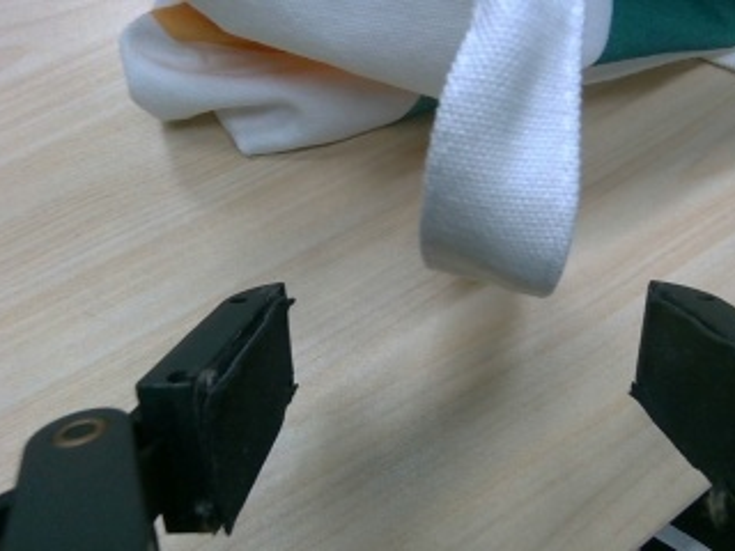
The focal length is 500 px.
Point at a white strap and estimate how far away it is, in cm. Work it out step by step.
Pixel: (504, 154)
Opposite edges: (432, 135), (578, 150)
Span in the image = sqrt((578 - 432)**2 + (150 - 135)**2) = 147 px
Real span ~ 2.1 cm
Distance from the camera = focal length * real span / span in the image = 500 * 2.1 / 147 = 7.1 cm
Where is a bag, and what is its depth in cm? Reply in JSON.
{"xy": [297, 88], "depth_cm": 15.3}
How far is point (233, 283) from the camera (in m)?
0.14
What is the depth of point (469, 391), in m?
0.13
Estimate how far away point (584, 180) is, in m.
0.16
